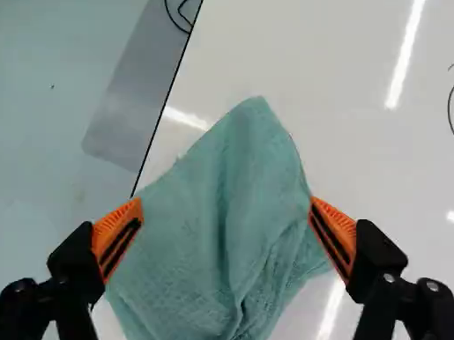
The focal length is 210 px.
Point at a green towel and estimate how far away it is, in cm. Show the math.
Pixel: (226, 248)
Endpoints: (158, 179), (279, 314)
Apparent span = sqrt((279 - 158)^2 + (314 - 179)^2) = 181 px
Actual span: about 16.3 cm
Depth = focal length * actual span / apparent span = 210 * 16.3 / 181 = 18.9 cm
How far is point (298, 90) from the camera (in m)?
0.223
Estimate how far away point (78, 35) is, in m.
1.073
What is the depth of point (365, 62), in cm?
22.7
